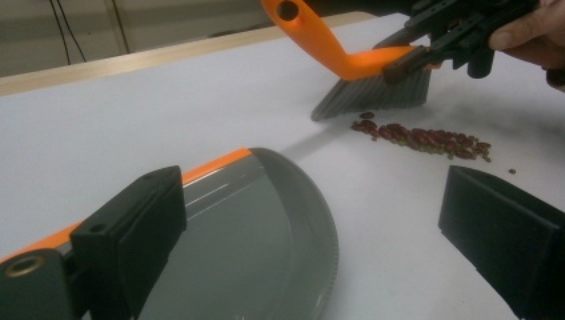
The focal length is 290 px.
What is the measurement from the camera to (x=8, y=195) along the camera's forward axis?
0.207 m

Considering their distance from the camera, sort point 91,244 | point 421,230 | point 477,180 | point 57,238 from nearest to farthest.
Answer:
point 91,244
point 477,180
point 57,238
point 421,230

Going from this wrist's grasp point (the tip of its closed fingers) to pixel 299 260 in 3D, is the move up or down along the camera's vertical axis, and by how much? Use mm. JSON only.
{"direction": "down", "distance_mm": 57}

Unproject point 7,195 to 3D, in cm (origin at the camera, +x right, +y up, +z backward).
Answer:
(-19.8, -2.5, -20.7)

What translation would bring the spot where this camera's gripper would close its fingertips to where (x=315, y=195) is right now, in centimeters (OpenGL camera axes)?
(1.2, -1.6, -7.9)

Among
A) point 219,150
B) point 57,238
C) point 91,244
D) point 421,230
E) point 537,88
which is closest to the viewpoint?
point 91,244

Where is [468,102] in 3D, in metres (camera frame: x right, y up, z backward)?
(0.234, 0.073, -0.362)

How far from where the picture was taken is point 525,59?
11.32 inches

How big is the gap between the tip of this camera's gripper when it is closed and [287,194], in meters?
0.102

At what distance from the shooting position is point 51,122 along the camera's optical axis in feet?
0.886

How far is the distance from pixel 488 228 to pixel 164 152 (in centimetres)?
23.8

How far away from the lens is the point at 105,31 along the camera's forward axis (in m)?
1.212

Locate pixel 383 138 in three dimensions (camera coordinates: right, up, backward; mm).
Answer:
(101, 22, -292)

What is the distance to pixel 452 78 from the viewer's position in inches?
16.20

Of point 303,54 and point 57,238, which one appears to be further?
point 303,54

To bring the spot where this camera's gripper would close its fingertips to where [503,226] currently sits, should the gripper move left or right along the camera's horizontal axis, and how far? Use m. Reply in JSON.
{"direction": "right", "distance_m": 0.044}

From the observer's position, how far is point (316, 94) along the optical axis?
1.140ft

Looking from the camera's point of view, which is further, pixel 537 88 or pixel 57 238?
pixel 537 88

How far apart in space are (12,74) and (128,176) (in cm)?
124.1

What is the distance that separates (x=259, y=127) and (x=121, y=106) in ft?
0.477

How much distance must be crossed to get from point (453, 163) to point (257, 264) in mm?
207

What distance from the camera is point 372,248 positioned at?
0.650 feet

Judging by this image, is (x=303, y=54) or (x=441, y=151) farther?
(x=303, y=54)

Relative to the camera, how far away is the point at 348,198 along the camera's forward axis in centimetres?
23.0

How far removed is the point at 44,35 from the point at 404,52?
4.303ft

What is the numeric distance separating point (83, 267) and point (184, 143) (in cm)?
21.3

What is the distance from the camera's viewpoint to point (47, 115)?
0.909 ft
